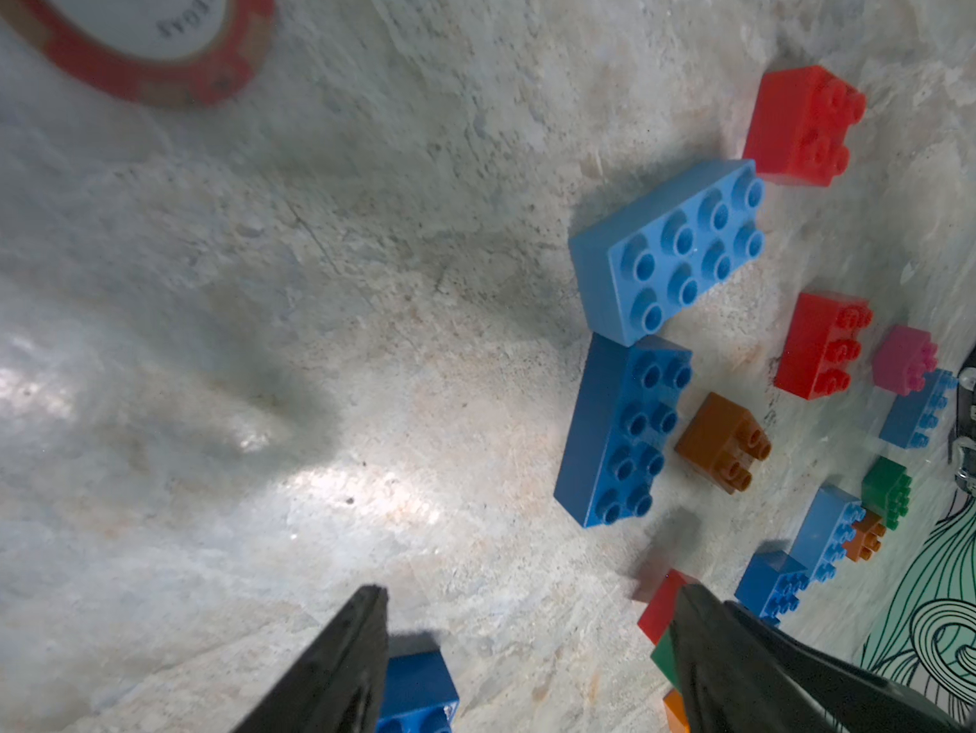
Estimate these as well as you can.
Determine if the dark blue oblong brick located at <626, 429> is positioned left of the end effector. Nope.
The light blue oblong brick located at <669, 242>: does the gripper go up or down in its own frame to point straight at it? Shift up.
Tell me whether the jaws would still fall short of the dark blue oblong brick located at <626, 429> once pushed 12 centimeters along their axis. Nope.
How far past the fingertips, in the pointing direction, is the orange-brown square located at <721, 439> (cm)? 9.3 centimeters ahead.
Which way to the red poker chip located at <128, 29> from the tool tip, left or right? That's left.
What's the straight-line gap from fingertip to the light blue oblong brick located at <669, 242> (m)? approx 0.096 meters
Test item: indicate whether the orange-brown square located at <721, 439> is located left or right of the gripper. Should be right.
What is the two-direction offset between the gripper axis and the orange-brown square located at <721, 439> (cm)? It's 8.5 centimeters to the right and 3.0 centimeters down.
